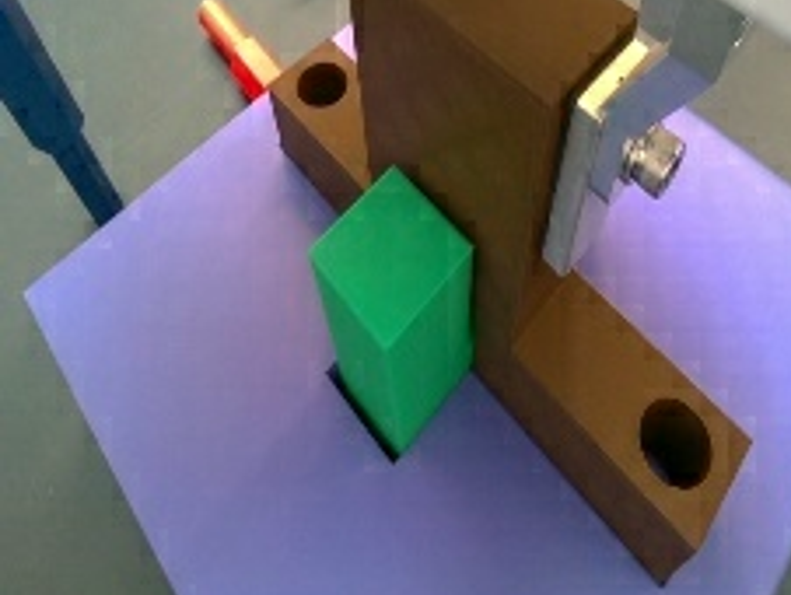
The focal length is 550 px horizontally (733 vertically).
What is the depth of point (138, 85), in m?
0.32
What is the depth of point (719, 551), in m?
0.16
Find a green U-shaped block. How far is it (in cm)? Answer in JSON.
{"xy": [393, 274], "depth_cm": 13.7}
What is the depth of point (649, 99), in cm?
10.2
